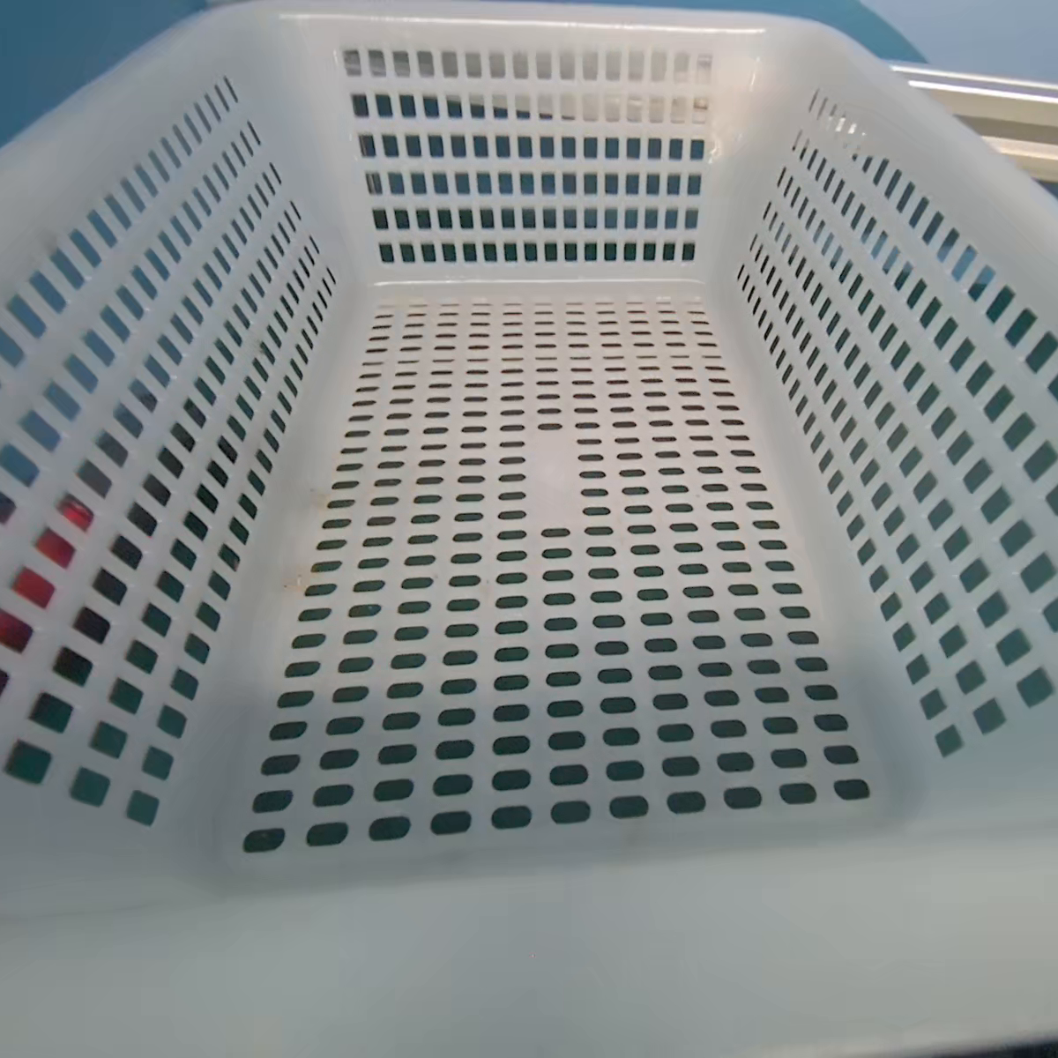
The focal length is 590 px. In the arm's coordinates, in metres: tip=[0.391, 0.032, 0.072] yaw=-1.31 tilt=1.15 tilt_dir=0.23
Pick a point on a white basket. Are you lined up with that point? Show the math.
White basket: pixel (547, 556)
Going straight down, the gripper lands at: (593, 964)
Error right in the image ≈ -0.018 m
Error up in the image ≈ 0.119 m
Image right, in the arm's axes = (cos(yaw), sin(yaw)) = (cos(-1.31), sin(-1.31)) = (0.258, -0.966)
Image up, in the arm's axes = (-sin(yaw), cos(yaw)) = (0.966, 0.258)
Move = error right * image right + error up * image up = -0.018 * (0.258, -0.966) + 0.119 * (0.966, 0.258) = (0.110, 0.048) m
New position = tip + move = (0.391, 0.032) + (0.110, 0.048) = (0.501, 0.080) m
Length of the move = sqrt(0.110^2 + 0.048^2) = 0.120 m
Lined up (within 0.02 m)? 0.120 >= 0.02, so no
